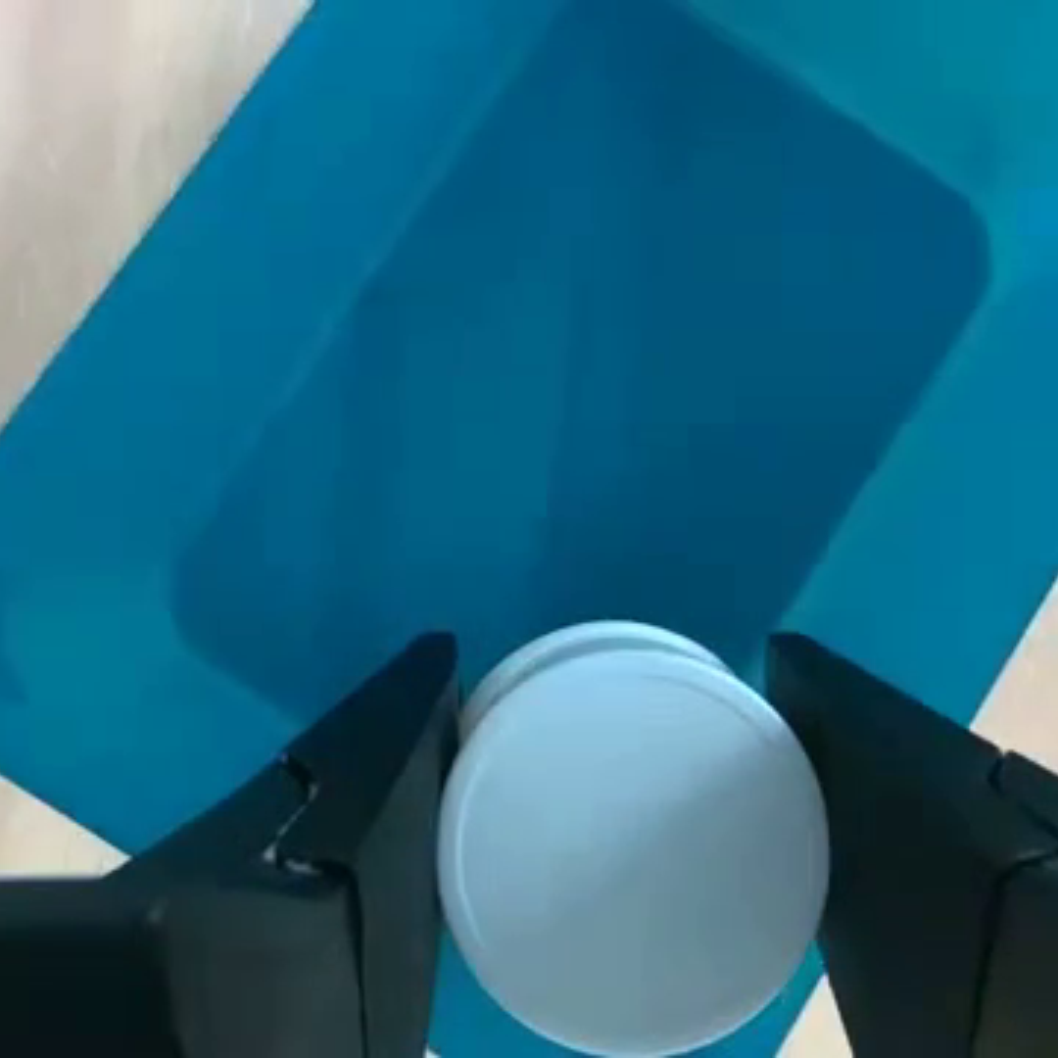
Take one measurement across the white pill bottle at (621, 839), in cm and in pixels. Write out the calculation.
Real size ≈ 3.3 cm
Edge pixels: (439, 839), (827, 839)
Size in pixels = 827 - 439 = 388 px
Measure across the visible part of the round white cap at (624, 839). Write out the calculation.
Real size ≈ 3.3 cm
Edge pixels: (439, 839), (827, 839)
Size in pixels = 827 - 439 = 388 px
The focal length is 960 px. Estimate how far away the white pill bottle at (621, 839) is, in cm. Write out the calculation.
Distance from the camera = focal length × real size / size in pixels = 960 × 3.3 / 388 = 8.2 cm
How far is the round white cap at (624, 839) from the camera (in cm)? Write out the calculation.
Distance from the camera = focal length × real size / size in pixels = 960 × 3.3 / 388 = 8.2 cm
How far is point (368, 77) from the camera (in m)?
0.155
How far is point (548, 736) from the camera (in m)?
0.080
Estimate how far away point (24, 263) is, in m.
0.185
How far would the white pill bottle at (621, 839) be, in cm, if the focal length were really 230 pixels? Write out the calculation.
Distance from the camera = focal length × real size / size in pixels = 230 × 3.3 / 388 = 2.0 cm
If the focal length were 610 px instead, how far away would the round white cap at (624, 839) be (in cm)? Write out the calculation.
Distance from the camera = focal length × real size / size in pixels = 610 × 3.3 / 388 = 5.2 cm
